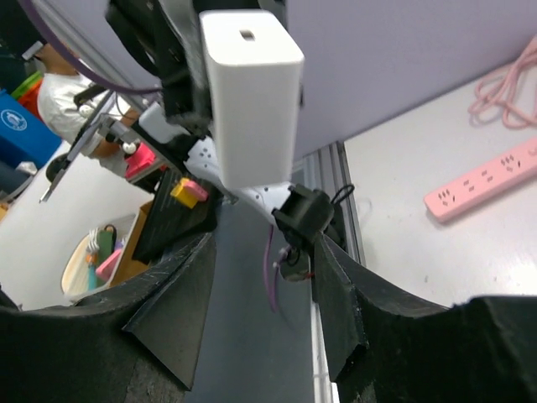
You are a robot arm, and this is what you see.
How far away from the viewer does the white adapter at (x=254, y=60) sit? 105 millimeters
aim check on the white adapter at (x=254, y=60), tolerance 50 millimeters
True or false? False
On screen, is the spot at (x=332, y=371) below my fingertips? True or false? True
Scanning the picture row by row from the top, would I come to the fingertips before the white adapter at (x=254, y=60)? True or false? False
